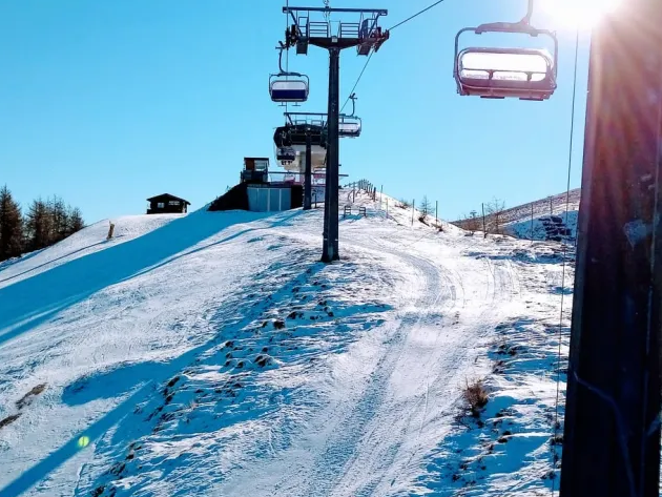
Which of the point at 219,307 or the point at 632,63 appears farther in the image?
the point at 219,307

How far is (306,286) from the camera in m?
17.3

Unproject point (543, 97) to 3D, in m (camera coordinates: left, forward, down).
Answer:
(-2.09, 6.34, -1.49)

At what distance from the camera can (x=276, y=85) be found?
23651mm

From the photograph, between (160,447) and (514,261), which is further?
(514,261)

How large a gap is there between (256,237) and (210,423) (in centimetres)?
1857

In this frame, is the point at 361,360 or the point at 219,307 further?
the point at 219,307

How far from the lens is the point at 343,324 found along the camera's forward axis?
1412cm

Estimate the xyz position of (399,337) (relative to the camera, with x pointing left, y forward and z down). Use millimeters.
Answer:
(-1380, 13168, 1778)

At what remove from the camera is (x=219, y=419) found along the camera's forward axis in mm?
10202

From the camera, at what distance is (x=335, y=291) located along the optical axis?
1648cm

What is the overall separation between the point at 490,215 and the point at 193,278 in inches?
1243

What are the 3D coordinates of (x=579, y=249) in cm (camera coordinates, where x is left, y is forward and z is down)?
(-100, 261, 0)

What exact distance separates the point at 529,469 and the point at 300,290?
10.2 meters

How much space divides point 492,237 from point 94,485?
20.1 metres

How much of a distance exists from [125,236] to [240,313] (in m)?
24.6

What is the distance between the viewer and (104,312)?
1898cm

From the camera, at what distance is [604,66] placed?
8.35ft

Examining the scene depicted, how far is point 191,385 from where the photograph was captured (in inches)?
458

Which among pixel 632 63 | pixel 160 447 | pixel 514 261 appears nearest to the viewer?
pixel 632 63

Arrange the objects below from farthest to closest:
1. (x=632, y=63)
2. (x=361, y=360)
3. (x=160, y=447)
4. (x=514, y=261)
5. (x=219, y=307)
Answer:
(x=514, y=261) → (x=219, y=307) → (x=361, y=360) → (x=160, y=447) → (x=632, y=63)

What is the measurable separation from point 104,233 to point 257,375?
32278mm

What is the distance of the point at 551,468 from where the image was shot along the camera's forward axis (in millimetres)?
7281
